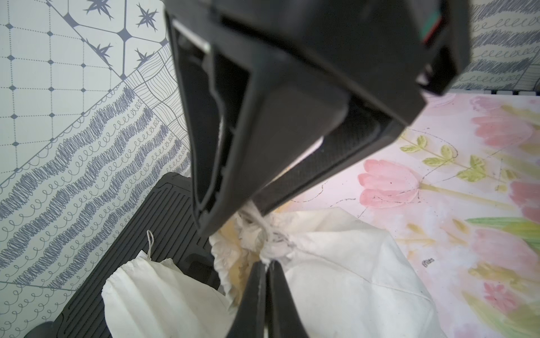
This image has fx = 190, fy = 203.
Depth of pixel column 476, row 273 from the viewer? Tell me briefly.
About 25.2 cm from the camera.
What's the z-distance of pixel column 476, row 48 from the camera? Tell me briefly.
About 39.5 cm from the camera.
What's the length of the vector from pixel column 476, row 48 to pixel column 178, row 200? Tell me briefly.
roughly 70.0 cm
